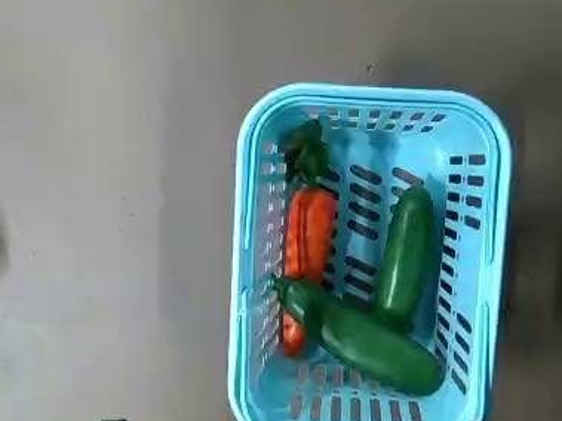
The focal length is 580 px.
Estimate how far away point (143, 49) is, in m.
0.559
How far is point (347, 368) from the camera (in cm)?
56.3
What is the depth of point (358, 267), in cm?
57.7
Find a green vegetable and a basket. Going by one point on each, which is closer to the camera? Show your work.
Green vegetable: pixel (386, 356), depth ≈ 50.8 cm
Basket: pixel (393, 138), depth ≈ 56.2 cm
Comparison: 50.8 < 56.2
Closer: green vegetable
